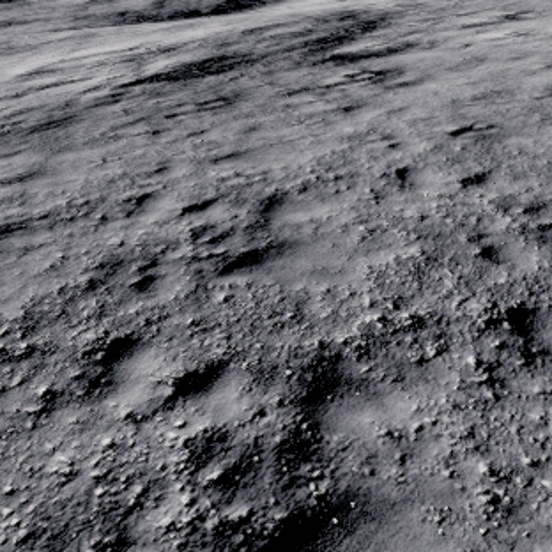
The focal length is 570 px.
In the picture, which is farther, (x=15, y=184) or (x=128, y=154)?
(x=128, y=154)

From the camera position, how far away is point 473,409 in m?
5.05

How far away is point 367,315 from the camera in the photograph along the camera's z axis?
6.25 metres

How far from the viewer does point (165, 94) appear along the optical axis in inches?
642

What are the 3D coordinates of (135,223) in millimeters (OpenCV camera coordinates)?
(-2129, -763, 8461)

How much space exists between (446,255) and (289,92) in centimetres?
912

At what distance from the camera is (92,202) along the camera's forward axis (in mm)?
9301

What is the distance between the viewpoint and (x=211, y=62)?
66.2 ft

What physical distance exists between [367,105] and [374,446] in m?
10.2

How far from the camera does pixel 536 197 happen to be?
8.66 m

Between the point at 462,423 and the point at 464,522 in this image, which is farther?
the point at 462,423

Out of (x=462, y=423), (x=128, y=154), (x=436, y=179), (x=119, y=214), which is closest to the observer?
(x=462, y=423)

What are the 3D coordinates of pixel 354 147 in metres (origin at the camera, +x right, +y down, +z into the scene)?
(1.31, -2.20, 10.93)

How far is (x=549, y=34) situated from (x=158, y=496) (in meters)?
19.4

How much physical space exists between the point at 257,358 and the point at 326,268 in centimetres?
189

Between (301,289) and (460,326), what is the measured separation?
1722 millimetres

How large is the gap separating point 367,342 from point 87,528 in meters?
3.25

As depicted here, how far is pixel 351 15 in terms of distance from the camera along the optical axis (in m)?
29.1

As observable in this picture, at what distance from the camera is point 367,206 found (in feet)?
28.4

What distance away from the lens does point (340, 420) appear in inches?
193

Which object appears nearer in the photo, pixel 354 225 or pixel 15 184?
pixel 354 225

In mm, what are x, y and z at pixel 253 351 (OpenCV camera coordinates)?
(-239, 777, 5739)

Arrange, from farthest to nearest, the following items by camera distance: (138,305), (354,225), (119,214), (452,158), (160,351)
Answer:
(452,158)
(119,214)
(354,225)
(138,305)
(160,351)
